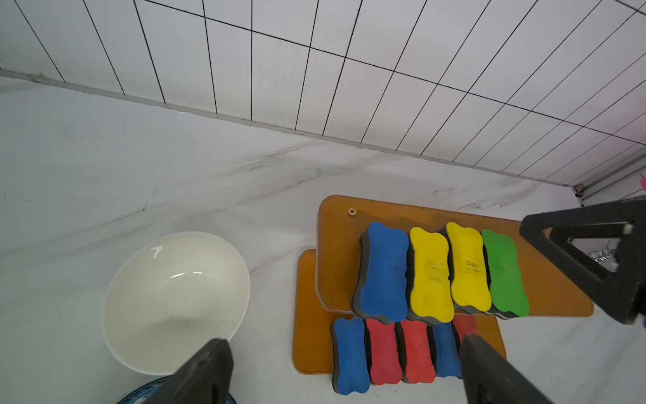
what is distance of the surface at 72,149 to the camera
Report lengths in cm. 35.1
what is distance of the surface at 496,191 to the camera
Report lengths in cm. 51.3
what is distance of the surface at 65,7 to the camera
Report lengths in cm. 33.6
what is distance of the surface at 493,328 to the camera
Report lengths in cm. 35.9
